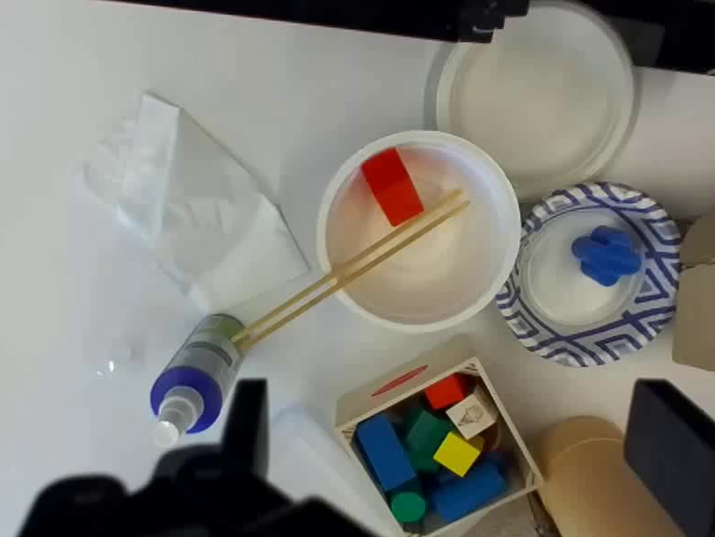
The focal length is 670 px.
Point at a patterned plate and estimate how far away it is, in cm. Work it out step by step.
Location: (589, 344)
Opposite edges: (563, 363), (627, 186)
Size in pixels = √((627 − 563)² + (363 − 186)²) = 188 px
Real size ≈ 15.0 cm
Distance from the camera = focal length × real size ÷ size in pixels = 670 × 15.0 ÷ 188 = 53.5 cm
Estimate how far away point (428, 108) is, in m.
0.536
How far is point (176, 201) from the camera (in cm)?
56.2
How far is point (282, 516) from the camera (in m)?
0.096
